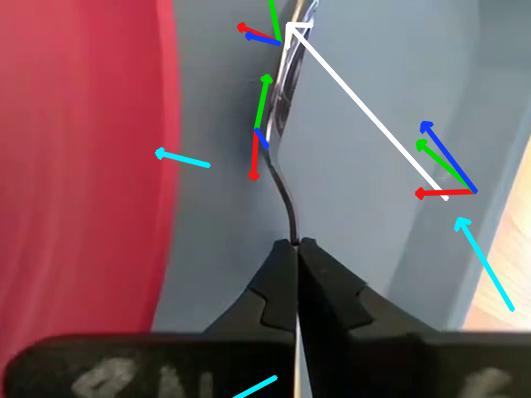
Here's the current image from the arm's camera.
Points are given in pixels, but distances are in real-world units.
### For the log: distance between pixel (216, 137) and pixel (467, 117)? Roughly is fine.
roughly 5 in

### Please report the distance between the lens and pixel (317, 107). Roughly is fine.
roughly 5 in

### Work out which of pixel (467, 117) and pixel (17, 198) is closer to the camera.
pixel (17, 198)

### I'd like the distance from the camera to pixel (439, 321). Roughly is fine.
roughly 6 in

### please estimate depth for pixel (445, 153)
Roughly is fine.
roughly 6 in

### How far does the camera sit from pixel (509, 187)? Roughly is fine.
roughly 7 in

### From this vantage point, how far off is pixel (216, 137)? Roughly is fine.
roughly 4 in

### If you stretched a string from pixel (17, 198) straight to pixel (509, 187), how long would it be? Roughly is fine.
roughly 8 in

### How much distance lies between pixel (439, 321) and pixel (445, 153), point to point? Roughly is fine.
roughly 3 in

